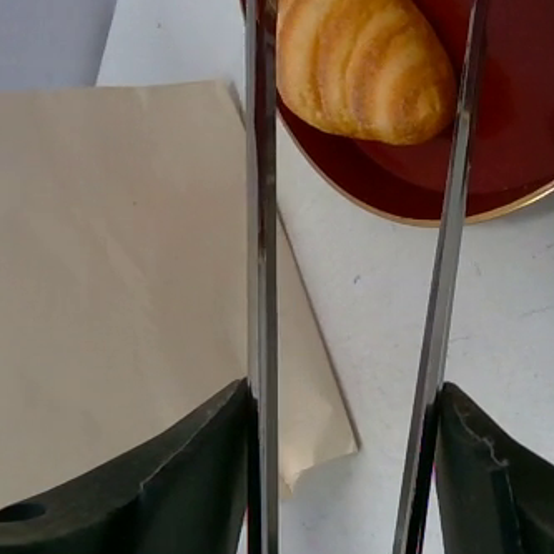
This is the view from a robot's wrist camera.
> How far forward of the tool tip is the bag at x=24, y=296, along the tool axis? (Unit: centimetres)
about 13.5 centimeters
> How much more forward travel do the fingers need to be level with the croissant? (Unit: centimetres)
about 16.1 centimeters
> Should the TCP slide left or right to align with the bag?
left
